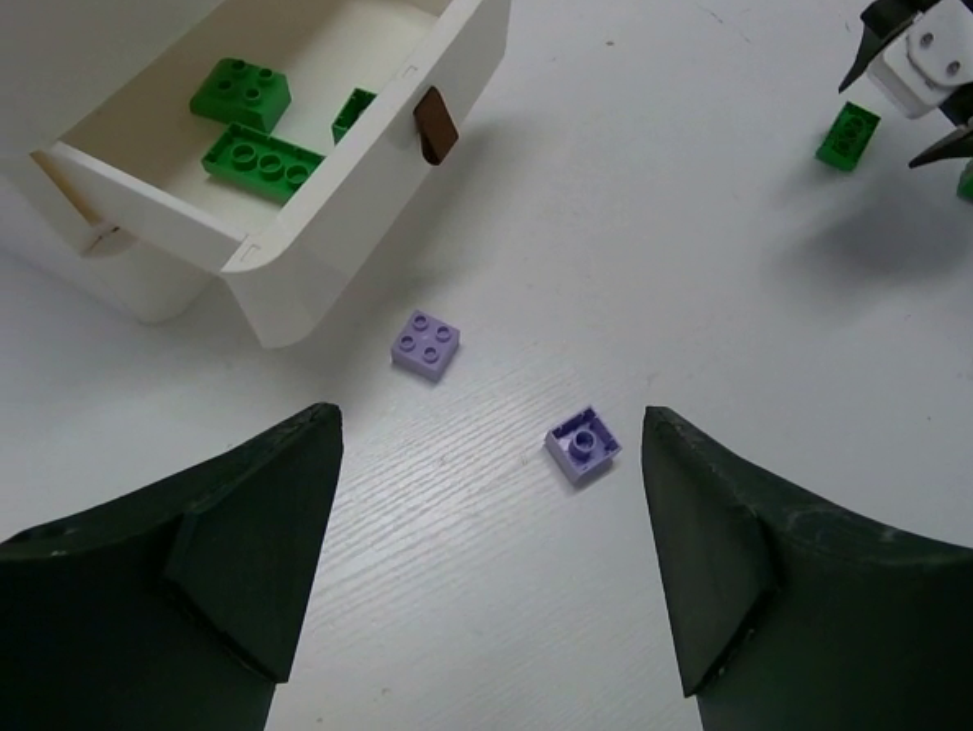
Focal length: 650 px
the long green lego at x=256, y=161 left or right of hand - Left.
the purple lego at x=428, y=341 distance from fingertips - 249 millimetres.
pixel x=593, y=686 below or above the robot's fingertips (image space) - Below.
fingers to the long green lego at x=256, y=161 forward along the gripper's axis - 215 millimetres.
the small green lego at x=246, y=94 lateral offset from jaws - 141 millimetres to the left.
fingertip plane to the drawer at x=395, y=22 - 344 millimetres.
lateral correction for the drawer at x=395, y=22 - Left.
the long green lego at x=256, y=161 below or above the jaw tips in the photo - Above.
